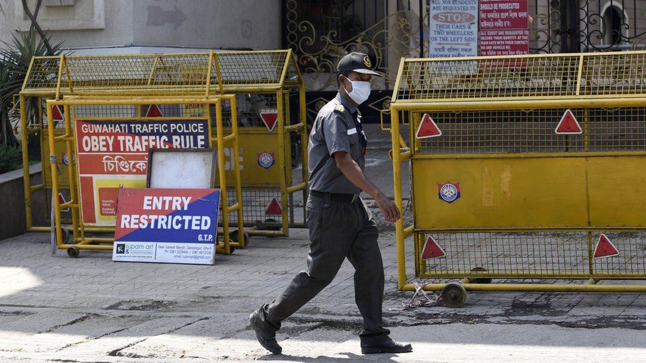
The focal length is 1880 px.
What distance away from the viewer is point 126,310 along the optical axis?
1473cm

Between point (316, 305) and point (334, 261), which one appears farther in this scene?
point (316, 305)

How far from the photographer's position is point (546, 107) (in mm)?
13312

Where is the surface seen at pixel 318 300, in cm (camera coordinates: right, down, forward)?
(-4, 93, 1469)

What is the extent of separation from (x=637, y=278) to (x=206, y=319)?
10.3 feet

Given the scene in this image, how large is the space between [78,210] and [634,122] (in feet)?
30.5

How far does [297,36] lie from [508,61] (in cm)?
1607

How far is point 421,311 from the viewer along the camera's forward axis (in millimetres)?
13719

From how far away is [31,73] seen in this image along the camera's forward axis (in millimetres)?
22062

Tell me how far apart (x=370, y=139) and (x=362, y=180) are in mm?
20645

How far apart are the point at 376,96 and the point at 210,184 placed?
1026 cm

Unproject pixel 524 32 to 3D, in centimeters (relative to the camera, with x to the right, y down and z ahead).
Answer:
(279, -206, 2605)

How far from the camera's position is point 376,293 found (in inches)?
453

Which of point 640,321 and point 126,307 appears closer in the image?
point 640,321

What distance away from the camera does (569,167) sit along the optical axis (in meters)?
13.7

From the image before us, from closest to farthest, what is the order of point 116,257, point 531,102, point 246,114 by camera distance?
point 531,102 → point 116,257 → point 246,114

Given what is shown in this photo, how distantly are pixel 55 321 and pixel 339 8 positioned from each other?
19097 millimetres

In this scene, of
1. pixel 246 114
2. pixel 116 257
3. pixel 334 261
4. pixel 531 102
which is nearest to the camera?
pixel 334 261

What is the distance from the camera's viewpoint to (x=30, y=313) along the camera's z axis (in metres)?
14.8

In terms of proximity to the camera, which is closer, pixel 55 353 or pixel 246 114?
pixel 55 353

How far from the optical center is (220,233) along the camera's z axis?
2041 cm

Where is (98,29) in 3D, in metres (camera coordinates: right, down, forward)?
(-3.22, -2.18, 27.02)

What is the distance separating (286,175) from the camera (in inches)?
830
